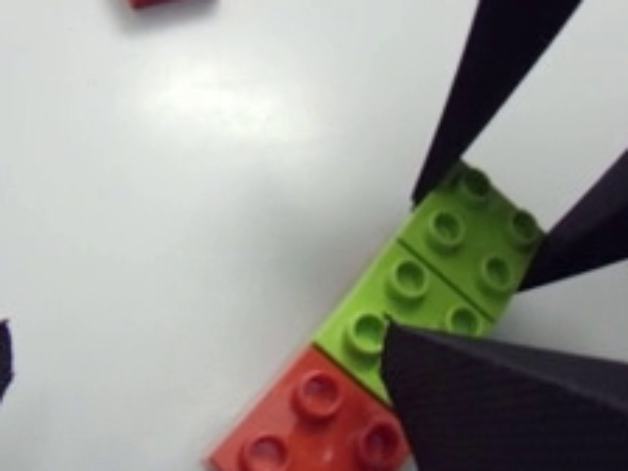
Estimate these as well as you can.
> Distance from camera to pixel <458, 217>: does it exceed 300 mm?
no
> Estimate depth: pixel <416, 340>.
10.6 cm
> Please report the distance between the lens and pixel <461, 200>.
15.0 cm
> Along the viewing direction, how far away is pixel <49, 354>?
13.8 cm
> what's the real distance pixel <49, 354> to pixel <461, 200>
10.4 cm
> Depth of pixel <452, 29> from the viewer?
21.6 cm
